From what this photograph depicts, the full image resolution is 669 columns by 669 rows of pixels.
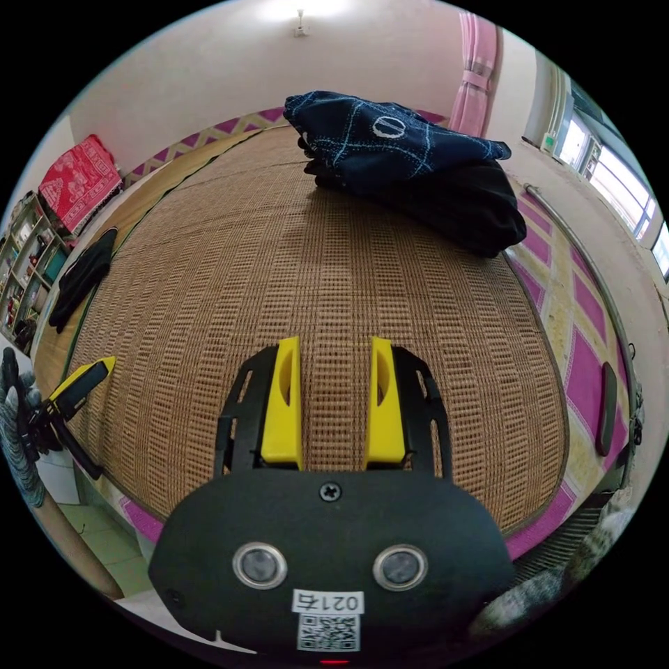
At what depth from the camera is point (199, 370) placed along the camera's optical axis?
20.3 centimetres

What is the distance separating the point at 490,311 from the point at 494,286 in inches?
2.21

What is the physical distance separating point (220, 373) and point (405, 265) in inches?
10.93

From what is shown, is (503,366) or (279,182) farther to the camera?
(279,182)

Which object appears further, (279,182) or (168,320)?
(279,182)

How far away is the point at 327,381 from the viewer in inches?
7.73

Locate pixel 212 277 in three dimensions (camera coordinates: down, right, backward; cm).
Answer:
(-9.6, -19.1, -26.0)

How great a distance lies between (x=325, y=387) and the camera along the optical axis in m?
0.194

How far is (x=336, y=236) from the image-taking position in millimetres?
284

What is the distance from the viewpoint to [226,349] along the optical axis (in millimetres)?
213

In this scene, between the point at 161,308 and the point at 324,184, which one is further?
the point at 324,184

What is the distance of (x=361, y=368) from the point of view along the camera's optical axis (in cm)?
20.1

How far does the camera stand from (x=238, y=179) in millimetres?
416

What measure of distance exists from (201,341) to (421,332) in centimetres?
27.4

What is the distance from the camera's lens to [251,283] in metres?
0.251

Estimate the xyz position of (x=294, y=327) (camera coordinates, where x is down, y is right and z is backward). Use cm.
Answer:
(-1.5, -4.7, -22.2)

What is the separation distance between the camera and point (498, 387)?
185mm

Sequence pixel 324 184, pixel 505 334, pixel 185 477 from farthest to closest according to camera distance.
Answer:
pixel 324 184, pixel 505 334, pixel 185 477

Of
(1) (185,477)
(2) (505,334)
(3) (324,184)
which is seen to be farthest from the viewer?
(3) (324,184)

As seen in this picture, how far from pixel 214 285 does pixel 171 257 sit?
0.566ft

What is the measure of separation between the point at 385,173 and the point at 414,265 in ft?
0.454

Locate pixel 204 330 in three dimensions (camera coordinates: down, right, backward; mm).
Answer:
(-12, -171, -224)

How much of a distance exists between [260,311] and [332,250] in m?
0.136
